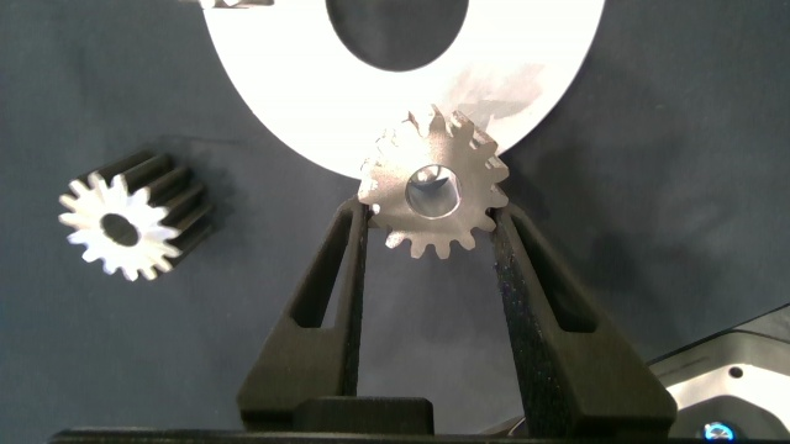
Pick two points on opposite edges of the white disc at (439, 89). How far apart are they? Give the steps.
True size ≈ 12.3 cm
Opposite edges: (237, 89), (565, 89)
Apparent size = 565 − 237 = 328 px
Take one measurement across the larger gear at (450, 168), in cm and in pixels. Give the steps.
True size ≈ 3.7 cm
Opposite edges: (389, 227), (487, 135)
Apparent size = √((487 − 389)² + (227 − 135)²) = 134 px
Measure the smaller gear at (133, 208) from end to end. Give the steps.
True size ≈ 4.9 cm
Opposite edges: (115, 163), (160, 272)
Apparent size = √((160 − 115)² + (272 − 163)²) = 118 px
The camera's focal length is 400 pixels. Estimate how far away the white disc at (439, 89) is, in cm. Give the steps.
Distance = focal length × true size / apparent size = 400 × 12.3 / 328 = 15.0 cm
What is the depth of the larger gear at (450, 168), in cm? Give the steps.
Distance = focal length × true size / apparent size = 400 × 3.7 / 134 = 11.0 cm
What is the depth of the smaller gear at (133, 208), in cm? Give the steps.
Distance = focal length × true size / apparent size = 400 × 4.9 / 118 = 16.6 cm
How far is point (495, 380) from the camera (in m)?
0.222
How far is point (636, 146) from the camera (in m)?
0.158
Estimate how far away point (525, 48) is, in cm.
14.0
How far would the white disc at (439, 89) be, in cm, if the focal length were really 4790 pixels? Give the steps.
Distance = focal length × true size / apparent size = 4790 × 12.3 / 328 = 179.6 cm
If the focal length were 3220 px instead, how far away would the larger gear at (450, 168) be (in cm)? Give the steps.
Distance = focal length × true size / apparent size = 3220 × 3.7 / 134 = 88.9 cm
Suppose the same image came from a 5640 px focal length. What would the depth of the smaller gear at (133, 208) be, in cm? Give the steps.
Distance = focal length × true size / apparent size = 5640 × 4.9 / 118 = 234.2 cm
